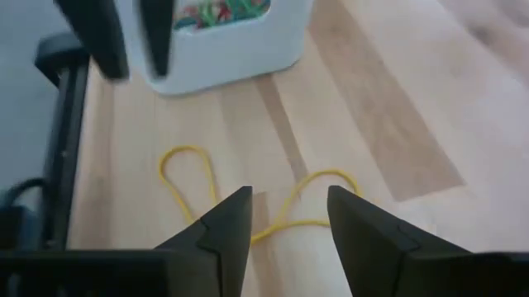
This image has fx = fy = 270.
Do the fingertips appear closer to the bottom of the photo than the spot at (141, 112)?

yes

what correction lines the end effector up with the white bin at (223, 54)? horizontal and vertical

left by 4.0 centimeters, up by 5.3 centimeters

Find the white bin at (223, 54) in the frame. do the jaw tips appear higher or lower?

lower

